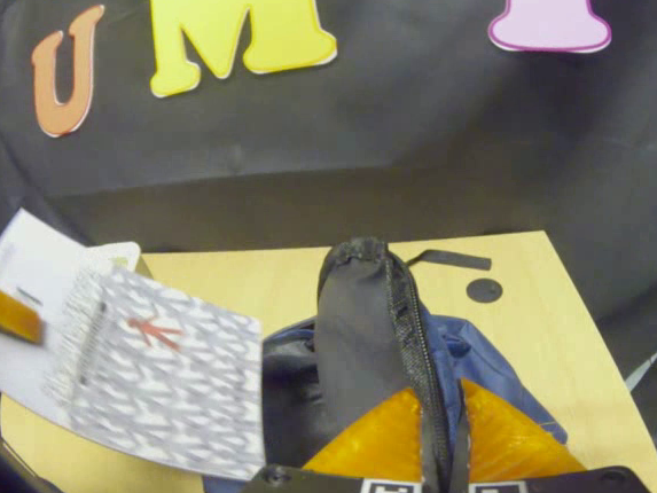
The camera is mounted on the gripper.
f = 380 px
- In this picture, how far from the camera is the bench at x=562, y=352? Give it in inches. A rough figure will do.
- I'd say 16 inches.
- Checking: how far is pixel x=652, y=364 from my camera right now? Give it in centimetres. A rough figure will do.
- That's 64 centimetres.
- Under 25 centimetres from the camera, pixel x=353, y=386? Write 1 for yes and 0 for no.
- 1
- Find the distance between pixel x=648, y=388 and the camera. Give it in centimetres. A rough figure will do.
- Looks like 65 centimetres.
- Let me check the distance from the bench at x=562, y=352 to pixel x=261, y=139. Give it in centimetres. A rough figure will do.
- Around 58 centimetres, point to point.
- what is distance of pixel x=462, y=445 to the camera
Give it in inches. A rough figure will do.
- 4 inches or so.
